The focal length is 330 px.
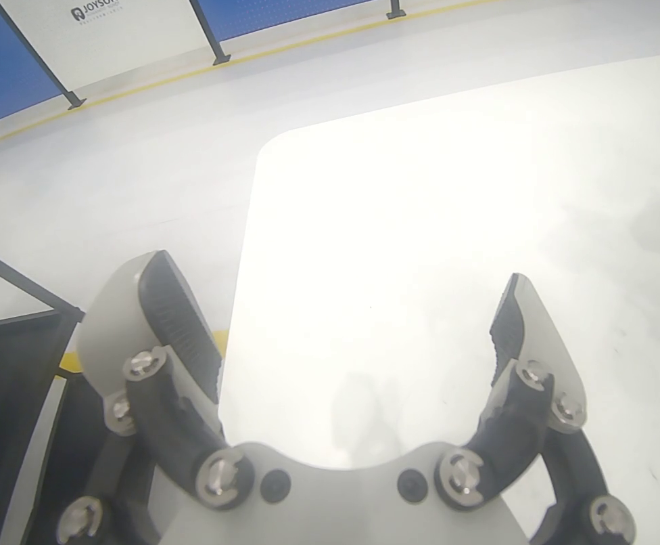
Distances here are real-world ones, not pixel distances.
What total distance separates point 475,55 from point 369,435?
2231 mm

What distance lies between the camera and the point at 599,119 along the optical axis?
0.327 metres

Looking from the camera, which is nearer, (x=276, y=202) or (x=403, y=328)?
(x=403, y=328)

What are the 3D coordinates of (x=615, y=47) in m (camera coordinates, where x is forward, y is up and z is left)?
(1.525, 1.230, -1.558)

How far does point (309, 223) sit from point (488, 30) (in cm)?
238.7

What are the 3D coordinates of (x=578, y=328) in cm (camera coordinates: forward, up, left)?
(22.1, -4.1, -18.1)

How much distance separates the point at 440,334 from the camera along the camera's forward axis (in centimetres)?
24.7

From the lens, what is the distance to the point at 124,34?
238.8 centimetres

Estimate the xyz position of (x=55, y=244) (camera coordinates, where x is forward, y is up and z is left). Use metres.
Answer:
(1.654, 0.138, 1.387)

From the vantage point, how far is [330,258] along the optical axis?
317 millimetres

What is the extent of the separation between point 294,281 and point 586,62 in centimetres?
213.9

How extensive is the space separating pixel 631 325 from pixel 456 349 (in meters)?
0.126

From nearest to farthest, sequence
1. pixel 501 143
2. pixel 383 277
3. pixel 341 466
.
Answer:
1. pixel 341 466
2. pixel 383 277
3. pixel 501 143

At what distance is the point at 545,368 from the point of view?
0.082 metres

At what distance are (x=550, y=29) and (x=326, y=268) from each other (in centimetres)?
247.4

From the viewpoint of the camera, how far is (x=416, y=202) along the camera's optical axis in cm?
32.9

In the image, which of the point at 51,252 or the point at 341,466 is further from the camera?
the point at 51,252

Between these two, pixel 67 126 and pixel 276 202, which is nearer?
pixel 276 202

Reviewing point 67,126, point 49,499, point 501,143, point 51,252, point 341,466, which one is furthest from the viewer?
point 67,126

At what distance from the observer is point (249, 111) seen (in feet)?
6.435

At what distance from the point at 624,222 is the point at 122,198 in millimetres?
2043

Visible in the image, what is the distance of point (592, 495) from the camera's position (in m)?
0.066

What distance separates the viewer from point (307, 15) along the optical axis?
92.89 inches
